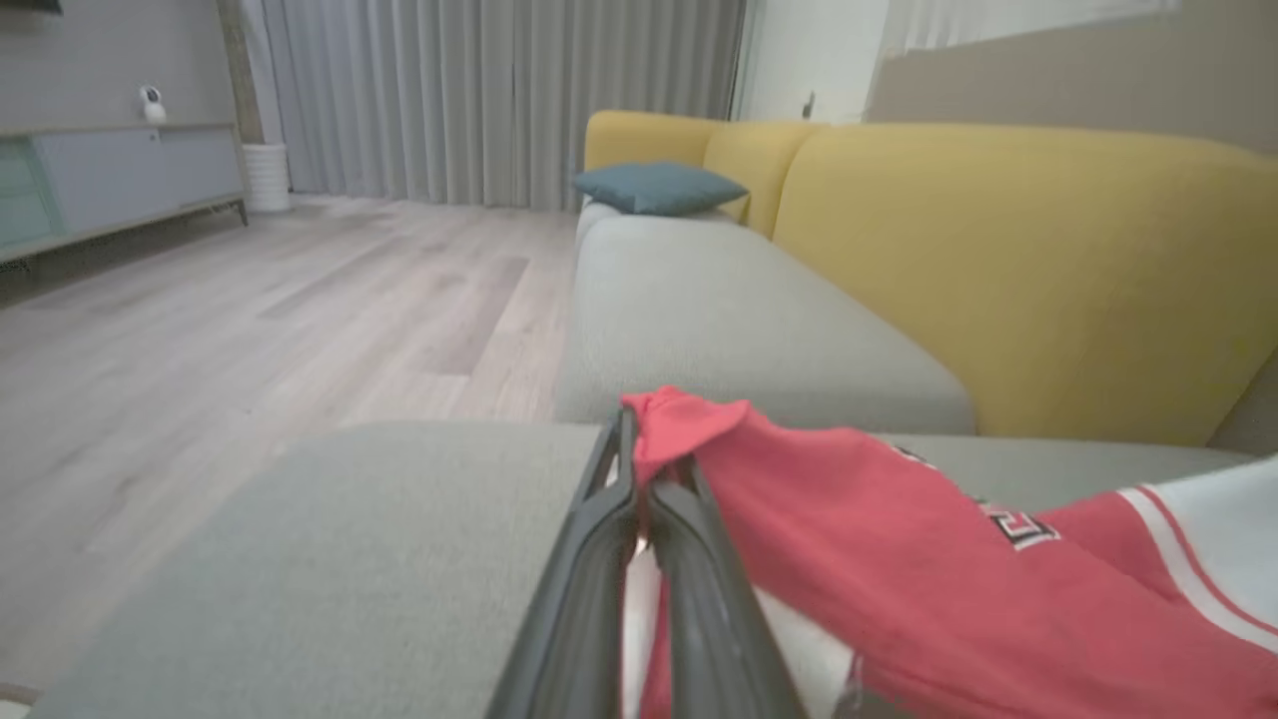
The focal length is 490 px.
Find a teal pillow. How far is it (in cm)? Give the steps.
Location: (663, 188)
Endpoints: (579, 189), (747, 189)
Size in pixels = 747 - 579 = 168 px
Actual size ~ 60.3 cm
Distance from the camera = focal length * actual size / size in pixels = 490 * 60.3 / 168 = 175.9 cm
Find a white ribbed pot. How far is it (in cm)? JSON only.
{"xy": [264, 156], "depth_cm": 260.8}
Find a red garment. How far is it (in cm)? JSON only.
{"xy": [1120, 657], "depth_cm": 16.6}
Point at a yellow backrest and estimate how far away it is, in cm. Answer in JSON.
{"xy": [1062, 251], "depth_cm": 58.9}
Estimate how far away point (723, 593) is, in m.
0.06
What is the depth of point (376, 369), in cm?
125.5
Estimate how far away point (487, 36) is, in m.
3.10
